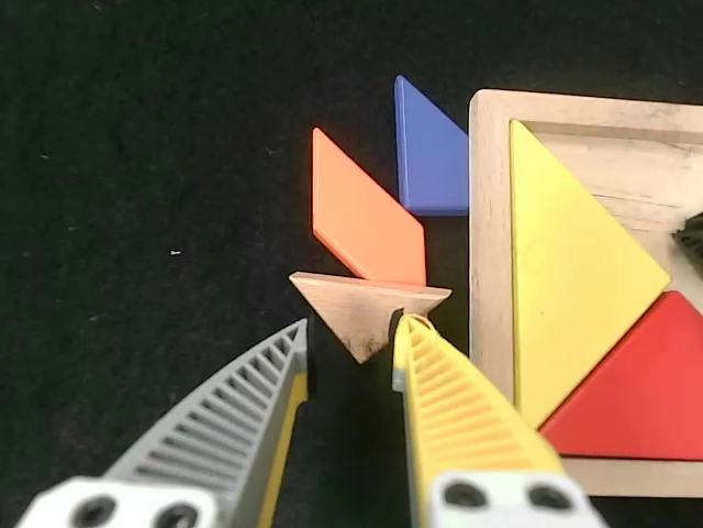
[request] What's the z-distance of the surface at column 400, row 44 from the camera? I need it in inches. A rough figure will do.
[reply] The distance from the camera to the surface at column 400, row 44 is 7 in.
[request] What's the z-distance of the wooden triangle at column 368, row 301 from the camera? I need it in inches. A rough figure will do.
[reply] The distance from the camera to the wooden triangle at column 368, row 301 is 6 in.
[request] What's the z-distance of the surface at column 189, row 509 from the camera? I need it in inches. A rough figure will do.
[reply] The distance from the camera to the surface at column 189, row 509 is 3 in.
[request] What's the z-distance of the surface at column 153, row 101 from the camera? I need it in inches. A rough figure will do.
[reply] The distance from the camera to the surface at column 153, row 101 is 7 in.
